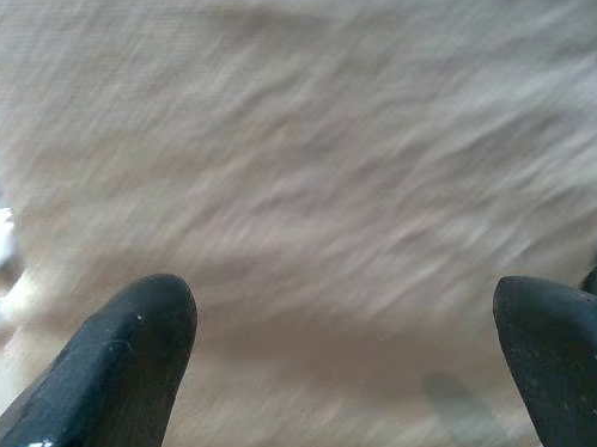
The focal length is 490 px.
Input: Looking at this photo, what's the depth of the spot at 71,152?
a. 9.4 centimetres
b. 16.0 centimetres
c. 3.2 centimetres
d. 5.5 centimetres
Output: b. 16.0 centimetres
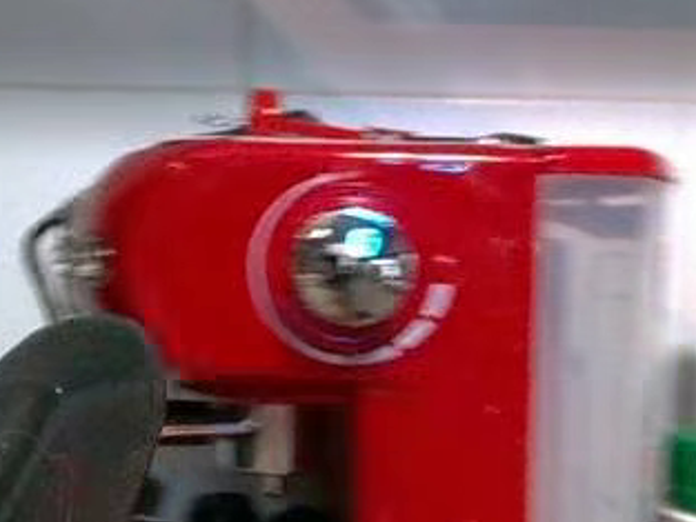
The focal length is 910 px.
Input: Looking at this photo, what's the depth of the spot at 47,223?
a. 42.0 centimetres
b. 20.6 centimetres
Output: a. 42.0 centimetres
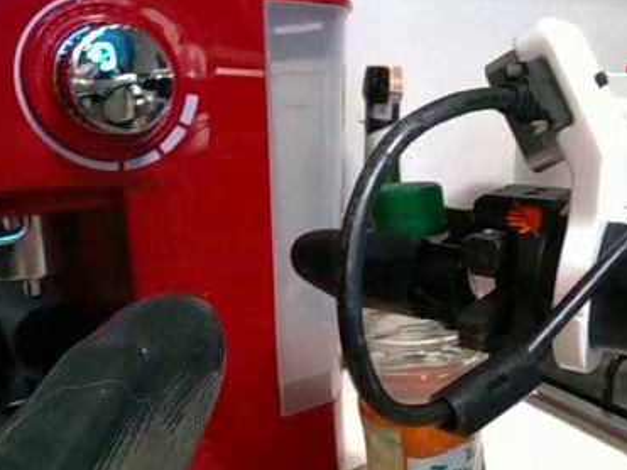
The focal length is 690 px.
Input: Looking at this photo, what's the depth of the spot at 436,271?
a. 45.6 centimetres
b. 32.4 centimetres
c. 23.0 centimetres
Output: c. 23.0 centimetres
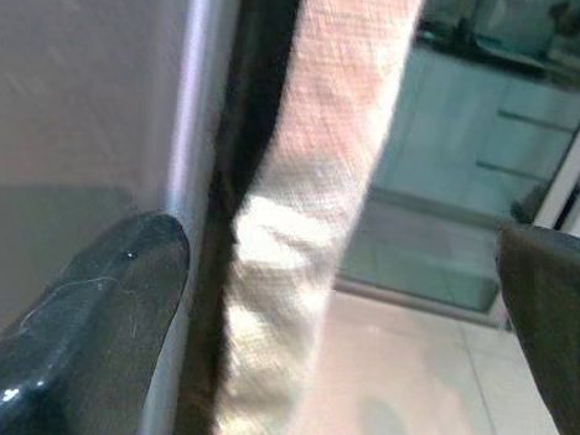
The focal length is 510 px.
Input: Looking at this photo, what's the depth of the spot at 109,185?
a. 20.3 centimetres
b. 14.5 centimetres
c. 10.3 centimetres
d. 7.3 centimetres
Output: c. 10.3 centimetres
